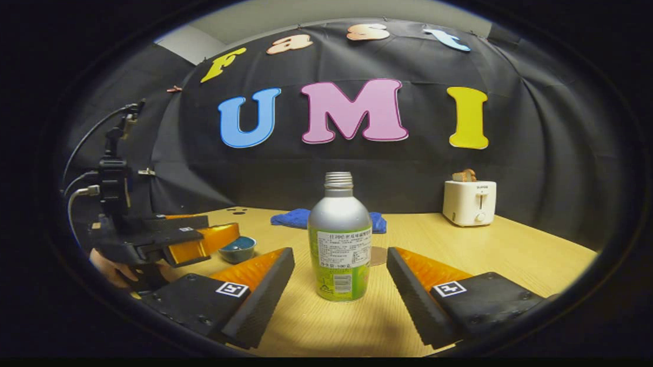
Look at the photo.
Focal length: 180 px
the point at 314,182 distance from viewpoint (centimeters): 65.3
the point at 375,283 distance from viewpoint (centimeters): 21.7
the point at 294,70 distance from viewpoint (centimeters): 54.6
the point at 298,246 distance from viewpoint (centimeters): 36.7
